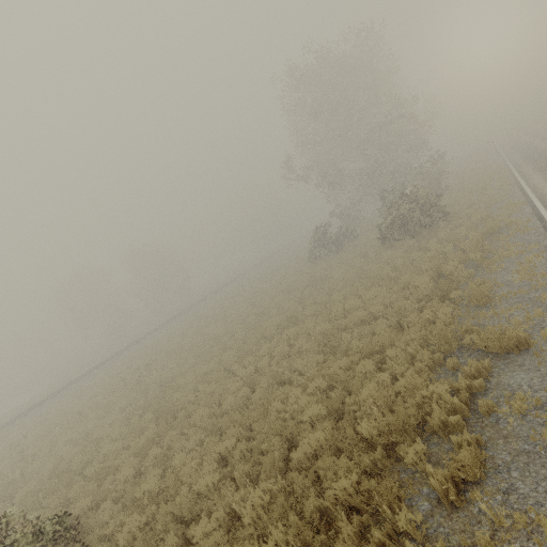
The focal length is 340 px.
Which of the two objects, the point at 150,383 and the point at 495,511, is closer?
the point at 495,511

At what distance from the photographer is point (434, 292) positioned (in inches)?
452

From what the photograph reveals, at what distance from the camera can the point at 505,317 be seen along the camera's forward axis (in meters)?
8.84

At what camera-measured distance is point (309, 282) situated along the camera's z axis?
22380 mm

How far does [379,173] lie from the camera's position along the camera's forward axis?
32.4m

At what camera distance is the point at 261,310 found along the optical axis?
22.6 metres

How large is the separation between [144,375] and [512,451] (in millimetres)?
19125

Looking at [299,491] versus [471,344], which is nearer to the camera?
[299,491]

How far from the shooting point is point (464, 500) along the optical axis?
16.9 feet

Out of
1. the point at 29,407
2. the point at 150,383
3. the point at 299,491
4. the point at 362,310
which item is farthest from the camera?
the point at 29,407

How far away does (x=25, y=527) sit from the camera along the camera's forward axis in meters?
7.36

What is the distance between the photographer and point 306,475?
7.41 metres

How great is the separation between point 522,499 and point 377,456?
2.25 meters

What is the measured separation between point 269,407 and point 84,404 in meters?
16.5

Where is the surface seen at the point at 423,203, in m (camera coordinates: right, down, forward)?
(8.79, -4.18, 20.36)

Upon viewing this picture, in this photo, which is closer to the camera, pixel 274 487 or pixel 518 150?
pixel 274 487

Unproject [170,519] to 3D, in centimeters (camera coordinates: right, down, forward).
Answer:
(-226, 530, 771)

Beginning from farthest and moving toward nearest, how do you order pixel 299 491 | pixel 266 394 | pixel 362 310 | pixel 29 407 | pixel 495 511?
1. pixel 29 407
2. pixel 362 310
3. pixel 266 394
4. pixel 299 491
5. pixel 495 511

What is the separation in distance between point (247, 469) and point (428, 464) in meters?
3.95
